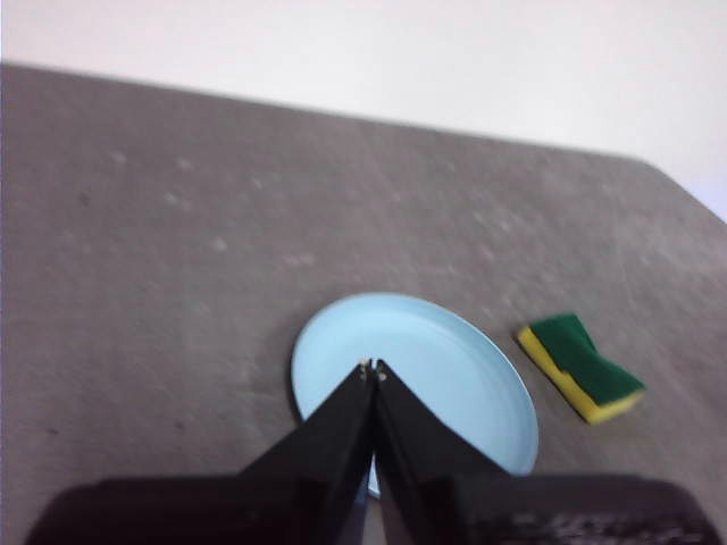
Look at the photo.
- How far from the camera would you say the sponge at [579, 366] is?
A. 190.4 cm
B. 94.3 cm
C. 23.1 cm
D. 46.7 cm
- D.
- Not the pixel distance, the real one: how far is the plate at [454, 376] from the sponge at [579, 366]?
A. 56.7 cm
B. 124.6 cm
C. 11.8 cm
D. 25.8 cm
- C.
- Is pixel [521, 42] more in the foreground than the plate at [454, 376]?
A. No
B. Yes
- A.
